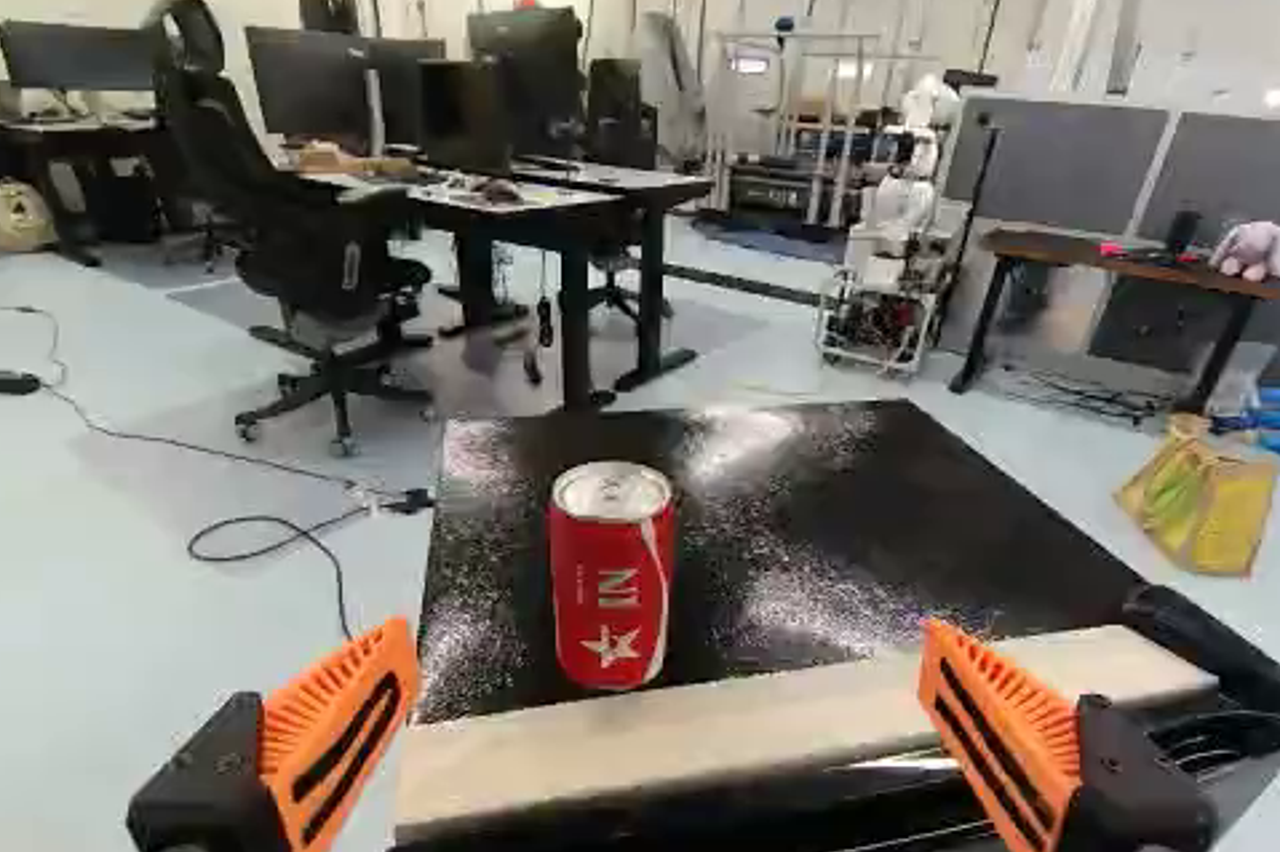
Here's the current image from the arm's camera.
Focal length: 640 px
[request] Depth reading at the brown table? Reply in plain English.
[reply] The brown table sits 254.8 centimetres from the camera.
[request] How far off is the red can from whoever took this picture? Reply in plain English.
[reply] In camera coordinates, the red can has a depth of 28.8 centimetres.
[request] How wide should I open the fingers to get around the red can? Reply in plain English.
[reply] The red can measures 5.8 centimetres across.
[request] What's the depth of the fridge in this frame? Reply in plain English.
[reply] In this image, the depth of the fridge is roughly 49.9 centimetres.
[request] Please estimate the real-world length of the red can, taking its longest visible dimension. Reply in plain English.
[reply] The longest side of the red can is approximately 11.6 centimetres.
